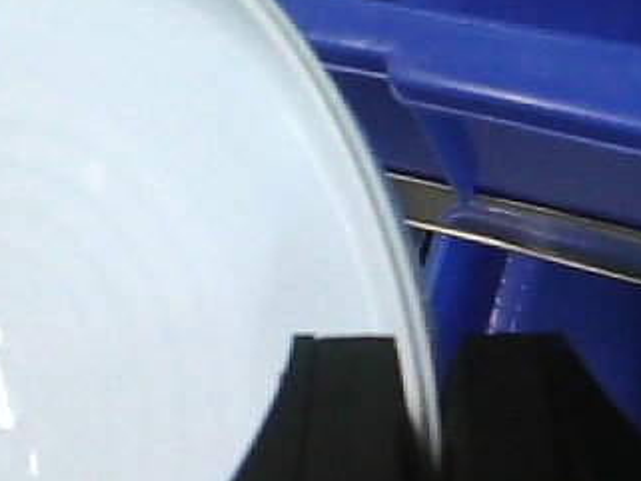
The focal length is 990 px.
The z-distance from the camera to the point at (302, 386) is 104 mm.
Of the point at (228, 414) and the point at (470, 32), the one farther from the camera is the point at (470, 32).
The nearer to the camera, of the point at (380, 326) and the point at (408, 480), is the point at (408, 480).
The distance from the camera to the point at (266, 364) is 144 mm.
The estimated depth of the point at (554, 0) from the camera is 444 mm.
